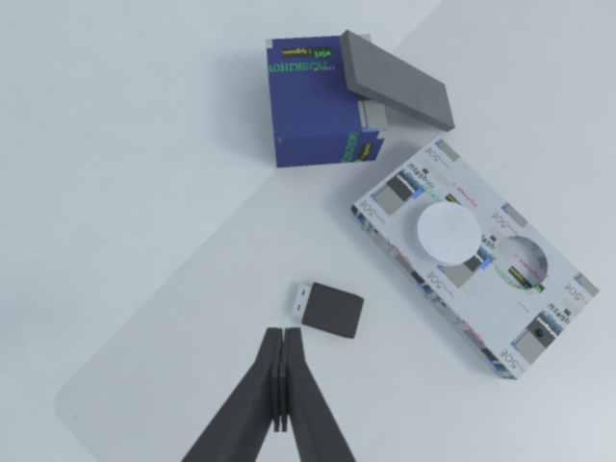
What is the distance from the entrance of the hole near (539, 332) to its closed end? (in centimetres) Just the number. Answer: 0.4
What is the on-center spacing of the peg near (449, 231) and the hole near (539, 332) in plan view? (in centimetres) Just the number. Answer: 8.6
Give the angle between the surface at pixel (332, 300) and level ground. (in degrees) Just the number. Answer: 0
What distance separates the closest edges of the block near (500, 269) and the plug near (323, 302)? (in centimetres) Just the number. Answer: 3.5
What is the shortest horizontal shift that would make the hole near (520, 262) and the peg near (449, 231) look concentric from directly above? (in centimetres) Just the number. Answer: 5.4
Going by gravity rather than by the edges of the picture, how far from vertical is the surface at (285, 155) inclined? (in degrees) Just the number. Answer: 0
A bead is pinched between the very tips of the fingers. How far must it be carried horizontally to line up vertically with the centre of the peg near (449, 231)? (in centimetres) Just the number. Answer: 13.6
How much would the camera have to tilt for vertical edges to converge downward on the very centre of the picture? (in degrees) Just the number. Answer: 18
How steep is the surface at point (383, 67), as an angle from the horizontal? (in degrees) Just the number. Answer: 36
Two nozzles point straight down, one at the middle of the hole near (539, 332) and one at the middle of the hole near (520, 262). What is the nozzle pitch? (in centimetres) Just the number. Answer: 4.8
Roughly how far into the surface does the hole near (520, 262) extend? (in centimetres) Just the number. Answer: 0.9
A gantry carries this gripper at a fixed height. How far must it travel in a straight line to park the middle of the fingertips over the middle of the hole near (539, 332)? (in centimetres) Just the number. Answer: 16.6
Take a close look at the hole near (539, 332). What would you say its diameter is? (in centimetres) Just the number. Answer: 0.6
